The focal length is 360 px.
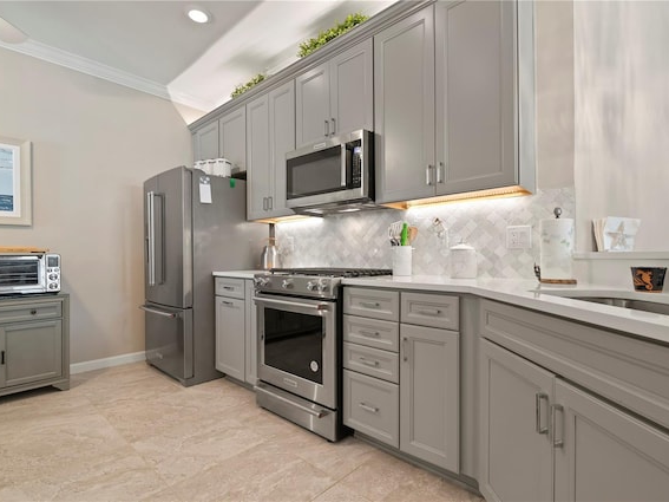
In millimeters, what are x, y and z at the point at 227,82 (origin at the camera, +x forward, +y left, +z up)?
(3794, 1128, 1780)

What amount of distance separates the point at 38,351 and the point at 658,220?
434 cm

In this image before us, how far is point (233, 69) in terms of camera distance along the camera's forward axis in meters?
3.52

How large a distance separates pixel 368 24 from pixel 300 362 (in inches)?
87.4

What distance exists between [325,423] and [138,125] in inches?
136

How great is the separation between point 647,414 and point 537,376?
388mm

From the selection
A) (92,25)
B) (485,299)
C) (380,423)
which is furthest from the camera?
(92,25)

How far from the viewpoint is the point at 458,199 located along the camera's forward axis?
7.13 feet

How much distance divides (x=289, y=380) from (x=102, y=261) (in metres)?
2.40

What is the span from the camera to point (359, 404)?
196 cm

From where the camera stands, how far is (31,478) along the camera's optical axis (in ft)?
5.76

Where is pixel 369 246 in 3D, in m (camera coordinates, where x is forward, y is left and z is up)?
(2.79, -0.28, 0.04)

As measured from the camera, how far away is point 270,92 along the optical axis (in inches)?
123

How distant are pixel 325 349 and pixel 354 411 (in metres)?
0.38

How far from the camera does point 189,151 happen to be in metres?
4.13

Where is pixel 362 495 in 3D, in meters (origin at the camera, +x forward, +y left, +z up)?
(1.58, -0.13, -1.08)

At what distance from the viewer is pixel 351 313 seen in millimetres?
2024

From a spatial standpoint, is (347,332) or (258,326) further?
(258,326)

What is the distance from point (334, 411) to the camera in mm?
2036

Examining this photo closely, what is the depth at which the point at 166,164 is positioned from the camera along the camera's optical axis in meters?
3.93

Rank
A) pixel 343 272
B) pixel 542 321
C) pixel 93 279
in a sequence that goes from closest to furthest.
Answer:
pixel 542 321 < pixel 343 272 < pixel 93 279

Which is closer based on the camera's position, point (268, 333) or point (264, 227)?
point (268, 333)

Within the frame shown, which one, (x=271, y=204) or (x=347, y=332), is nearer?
(x=347, y=332)
